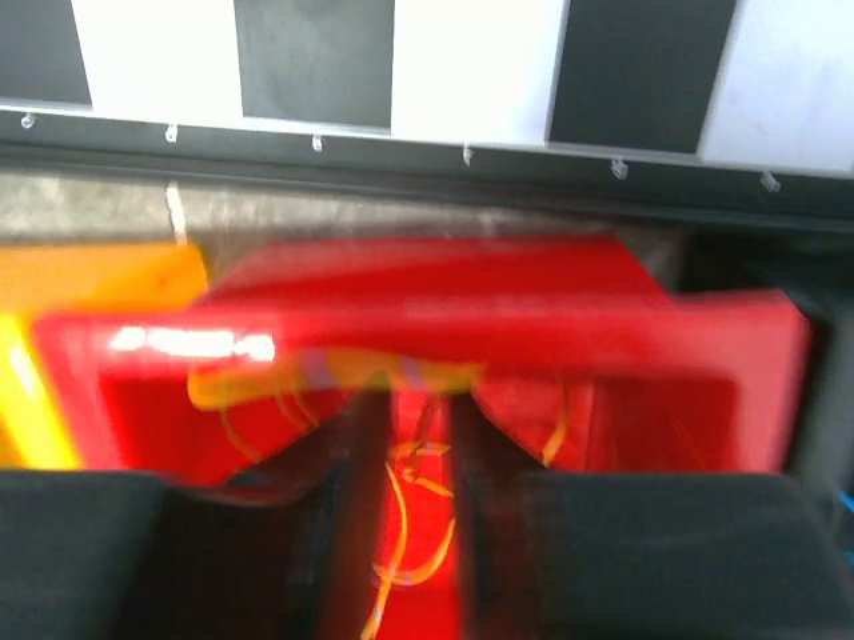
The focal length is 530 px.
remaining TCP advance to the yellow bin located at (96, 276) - 0.7 cm
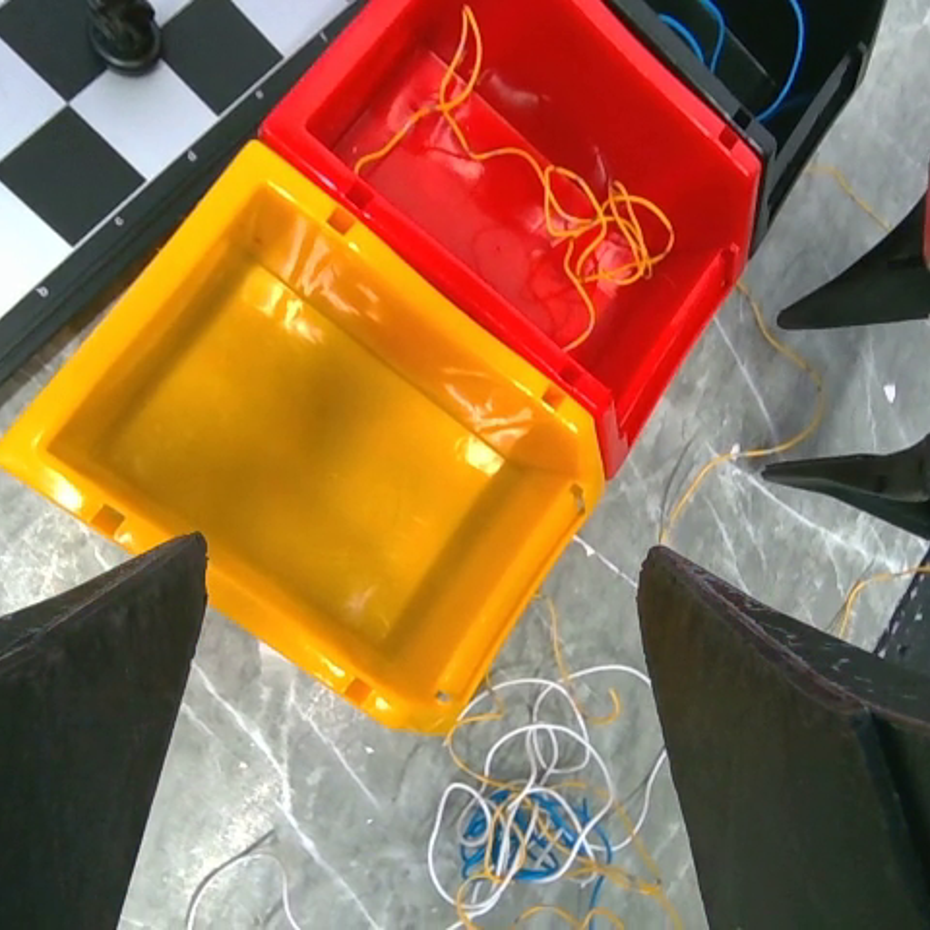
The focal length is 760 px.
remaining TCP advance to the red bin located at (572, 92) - 22.2 cm
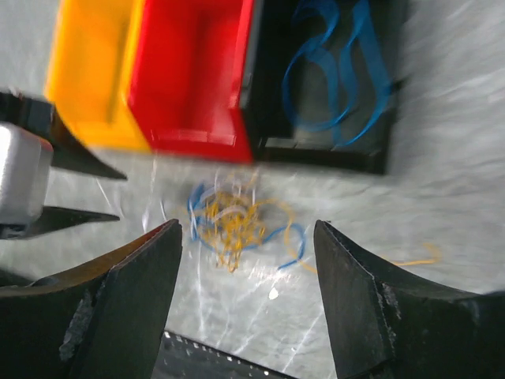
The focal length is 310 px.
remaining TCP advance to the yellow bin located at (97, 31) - 31.1 cm
